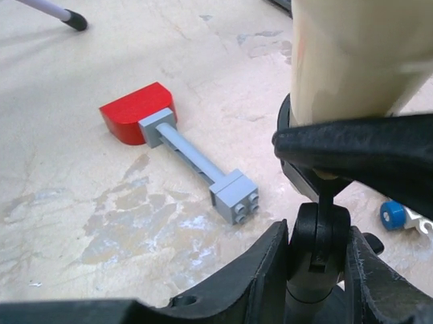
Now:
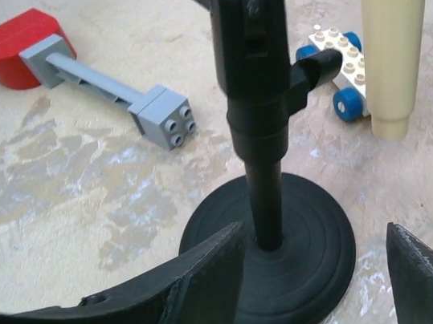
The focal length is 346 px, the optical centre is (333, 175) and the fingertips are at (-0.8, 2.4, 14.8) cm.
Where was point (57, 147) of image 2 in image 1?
[145, 203]
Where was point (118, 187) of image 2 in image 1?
[184, 250]
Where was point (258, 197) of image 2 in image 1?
[293, 321]
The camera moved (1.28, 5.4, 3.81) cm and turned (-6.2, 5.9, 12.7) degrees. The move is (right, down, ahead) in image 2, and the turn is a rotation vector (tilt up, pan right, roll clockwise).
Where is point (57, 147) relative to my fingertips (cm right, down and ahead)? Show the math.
In image 1: (145, 203)
Lens distortion: small
With the camera's turn undone = (145, 203) rotated by (6.2, -5.9, -12.7) degrees = (106, 213)
Shift in y = 213 - 147 = 66 px
Pixels from centre = 213 - 175 = 38 px
Depth = (focal length × move down - pixels from centre × move ahead) / shift = (346 × 5.4 - 38 × 3.81) / 66 = (1868.4 - 144.78) / 66 = 1723.62 / 66 = 26.1 cm
Right of the camera ≈ -21.2 cm
Down from the camera ≈ -2.1 cm
Offset = (right, down, depth) - fingertips = (-21.2, -2.1, 26.1) - (-0.8, 2.4, 14.8) = (-20.4, -4.5, 11.3) cm
Between the fingers? no
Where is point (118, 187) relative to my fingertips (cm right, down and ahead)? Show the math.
In image 1: (184, 250)
Lens distortion: small
With the camera's turn undone = (184, 250) rotated by (6.2, -5.9, -12.7) degrees = (161, 250)
Shift in y = 250 - 187 = 63 px
Pixels from centre = 250 - 175 = 75 px
Depth = (focal length × move down - pixels from centre × move ahead) / shift = (346 × 5.4 - 75 × 3.81) / 63 = (1868.4 - 285.75) / 63 = 1582.65 / 63 = 25.1 cm
Right of the camera ≈ -15.8 cm
Down from the camera ≈ 0.9 cm
Offset = (right, down, depth) - fingertips = (-15.8, 0.9, 25.1) - (-0.8, 2.4, 14.8) = (-15.0, -1.5, 10.3) cm
Between the fingers? no
